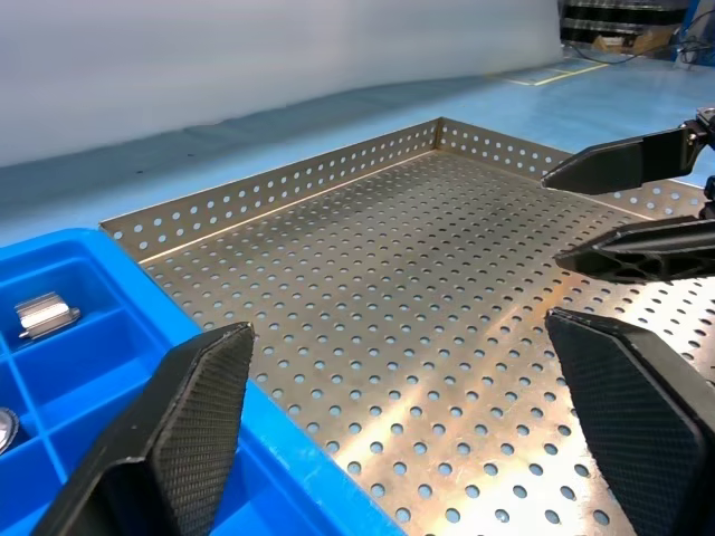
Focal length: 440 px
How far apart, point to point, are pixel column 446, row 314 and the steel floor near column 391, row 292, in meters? About 0.042 meters.
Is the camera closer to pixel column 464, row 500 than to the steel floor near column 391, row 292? Yep.
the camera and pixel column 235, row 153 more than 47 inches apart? Nope.
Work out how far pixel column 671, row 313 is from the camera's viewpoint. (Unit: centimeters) About 30.5 centimeters.
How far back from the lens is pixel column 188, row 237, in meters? About 0.370 meters.
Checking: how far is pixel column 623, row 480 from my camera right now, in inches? About 3.0 inches.
